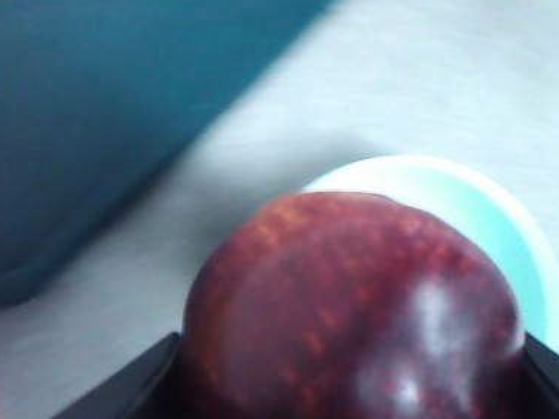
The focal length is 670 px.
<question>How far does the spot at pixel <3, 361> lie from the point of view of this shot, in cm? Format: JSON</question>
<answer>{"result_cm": 29.0}</answer>
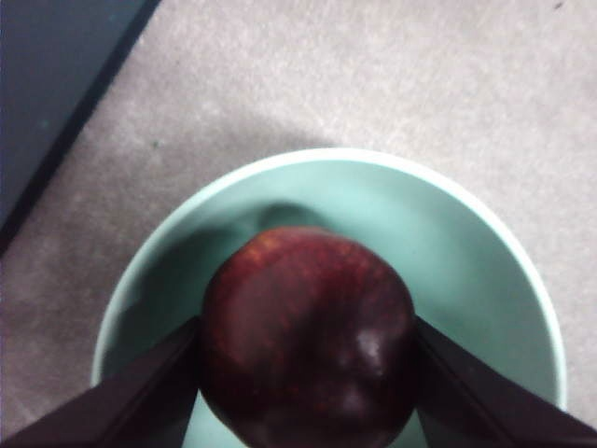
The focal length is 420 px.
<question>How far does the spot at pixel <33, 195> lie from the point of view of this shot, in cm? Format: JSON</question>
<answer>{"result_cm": 16.3}</answer>
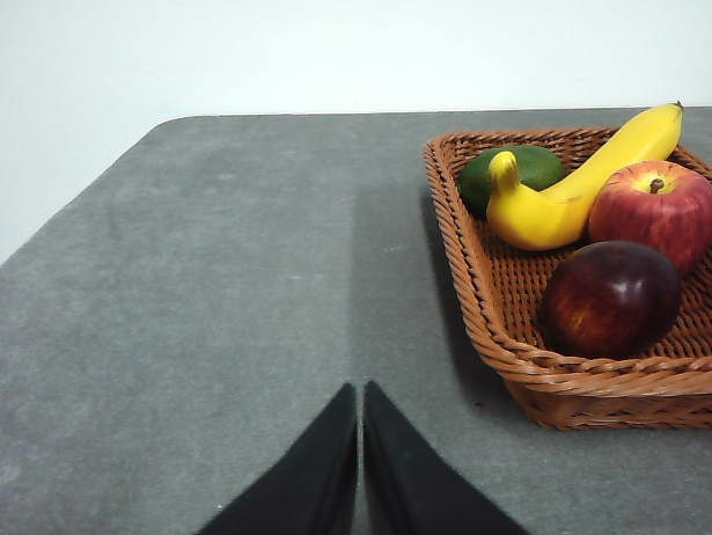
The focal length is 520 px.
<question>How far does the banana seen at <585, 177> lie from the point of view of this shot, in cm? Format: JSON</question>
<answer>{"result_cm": 36.8}</answer>
